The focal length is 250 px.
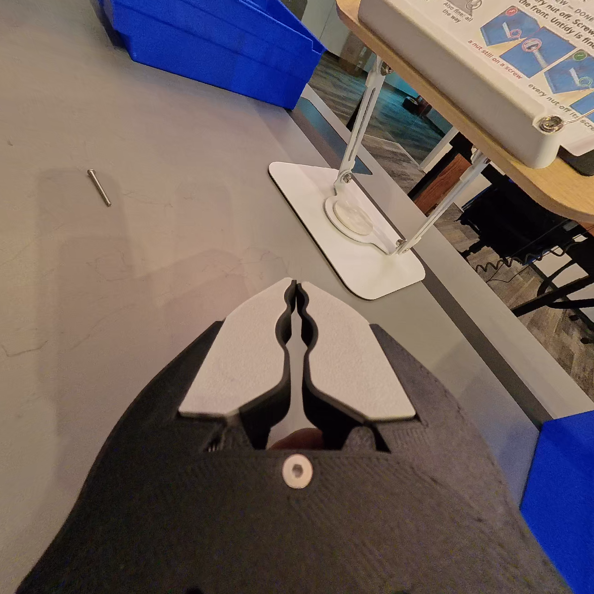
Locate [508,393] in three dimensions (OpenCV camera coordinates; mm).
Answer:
(247, 113, 290)

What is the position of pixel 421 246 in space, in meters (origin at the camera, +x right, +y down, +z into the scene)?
(0.203, -0.082, 0.406)

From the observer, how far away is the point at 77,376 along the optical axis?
0.130 m

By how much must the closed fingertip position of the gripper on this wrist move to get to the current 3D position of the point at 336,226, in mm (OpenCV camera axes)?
(48, -79, 164)

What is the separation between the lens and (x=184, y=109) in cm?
31.2

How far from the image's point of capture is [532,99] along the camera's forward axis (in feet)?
0.508

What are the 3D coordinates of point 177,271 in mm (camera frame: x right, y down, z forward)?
(-90, -19, 187)

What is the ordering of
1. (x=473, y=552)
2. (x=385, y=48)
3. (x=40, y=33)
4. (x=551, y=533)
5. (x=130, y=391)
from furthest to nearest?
(x=40, y=33) → (x=385, y=48) → (x=551, y=533) → (x=130, y=391) → (x=473, y=552)

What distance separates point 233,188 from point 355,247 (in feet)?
0.514

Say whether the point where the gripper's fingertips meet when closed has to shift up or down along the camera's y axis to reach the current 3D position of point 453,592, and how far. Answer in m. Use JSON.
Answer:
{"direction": "down", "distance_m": 0.052}

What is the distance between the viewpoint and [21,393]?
11.7cm

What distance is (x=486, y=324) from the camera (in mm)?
357

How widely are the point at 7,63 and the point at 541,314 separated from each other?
380.7 centimetres

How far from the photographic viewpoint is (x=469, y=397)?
0.257 m

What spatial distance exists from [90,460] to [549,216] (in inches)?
71.38

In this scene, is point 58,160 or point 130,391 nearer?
point 130,391

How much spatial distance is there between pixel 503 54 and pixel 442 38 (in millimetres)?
50

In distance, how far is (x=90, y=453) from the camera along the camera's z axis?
11.7cm

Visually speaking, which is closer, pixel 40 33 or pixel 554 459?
pixel 554 459

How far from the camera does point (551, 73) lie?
0.174 metres

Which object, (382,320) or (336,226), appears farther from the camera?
(336,226)

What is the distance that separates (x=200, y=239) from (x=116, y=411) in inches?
5.43

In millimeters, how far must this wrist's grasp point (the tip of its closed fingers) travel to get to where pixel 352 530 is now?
113

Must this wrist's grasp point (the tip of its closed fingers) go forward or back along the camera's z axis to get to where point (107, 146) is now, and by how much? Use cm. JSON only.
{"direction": "forward", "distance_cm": 7.8}

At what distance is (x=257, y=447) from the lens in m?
0.146

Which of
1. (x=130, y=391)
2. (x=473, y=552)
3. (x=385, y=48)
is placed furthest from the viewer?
(x=385, y=48)

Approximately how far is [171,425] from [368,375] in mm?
55
